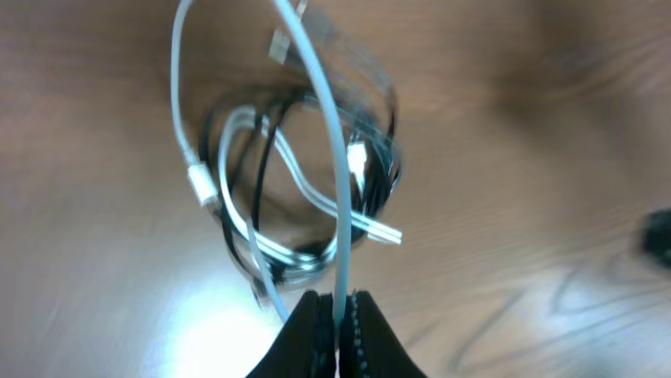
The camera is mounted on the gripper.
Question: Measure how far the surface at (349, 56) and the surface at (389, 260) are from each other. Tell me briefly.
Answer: Roughly 16.3 centimeters in a straight line.

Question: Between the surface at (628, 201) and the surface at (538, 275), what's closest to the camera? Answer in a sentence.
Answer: That would be the surface at (538, 275).

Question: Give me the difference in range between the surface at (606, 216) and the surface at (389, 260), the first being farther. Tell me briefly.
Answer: 10.6 centimeters behind.

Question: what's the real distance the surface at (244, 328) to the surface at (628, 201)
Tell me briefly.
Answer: Best guess: 44.5 centimeters.

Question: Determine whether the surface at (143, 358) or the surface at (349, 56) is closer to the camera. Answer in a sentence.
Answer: The closer one is the surface at (143, 358).

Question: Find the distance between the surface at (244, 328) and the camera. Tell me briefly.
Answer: 23.4 centimeters, roughly.

